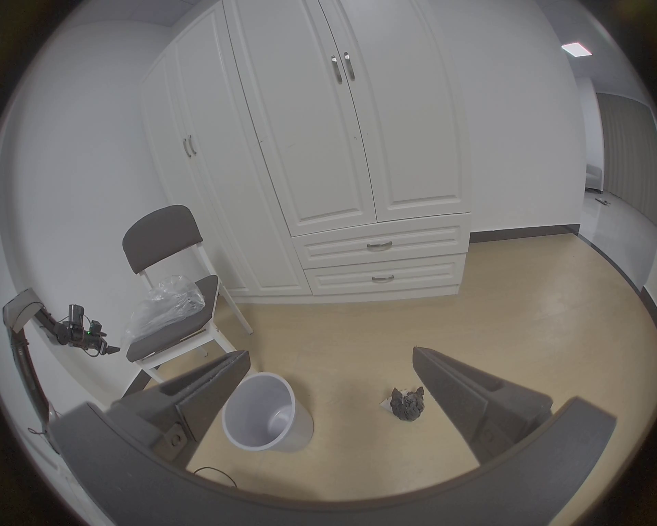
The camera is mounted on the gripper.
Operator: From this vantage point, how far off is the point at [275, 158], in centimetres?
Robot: Approximately 64.0 cm
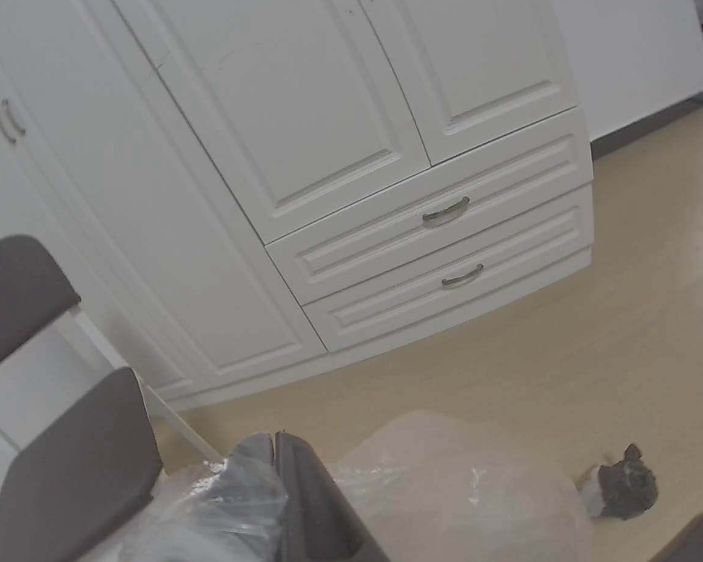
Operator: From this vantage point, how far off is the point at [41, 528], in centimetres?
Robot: Approximately 20.2 cm
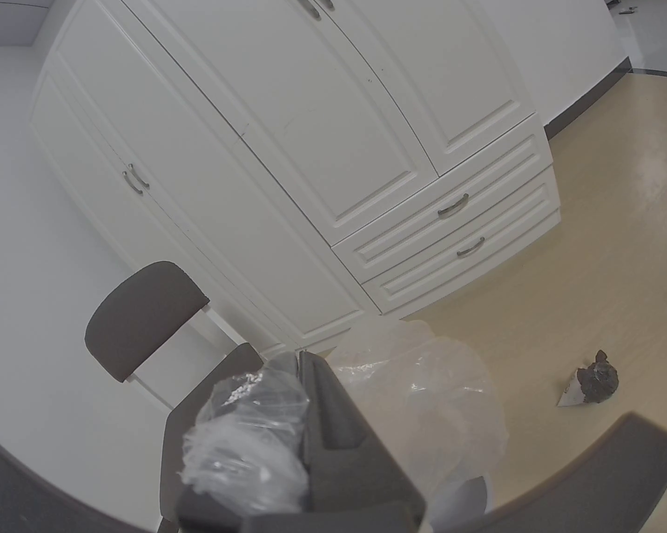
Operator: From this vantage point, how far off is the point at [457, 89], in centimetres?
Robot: Approximately 52.0 cm
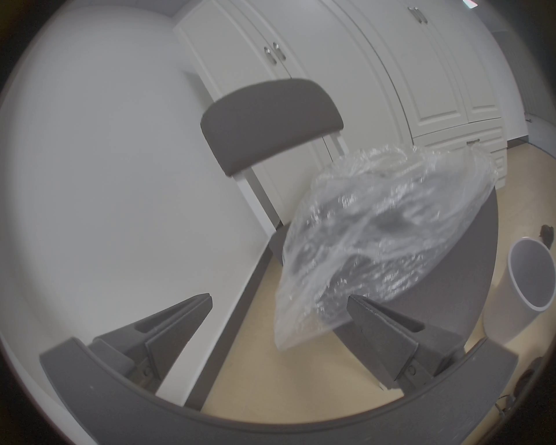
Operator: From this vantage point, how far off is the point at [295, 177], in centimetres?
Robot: Approximately 74.6 cm
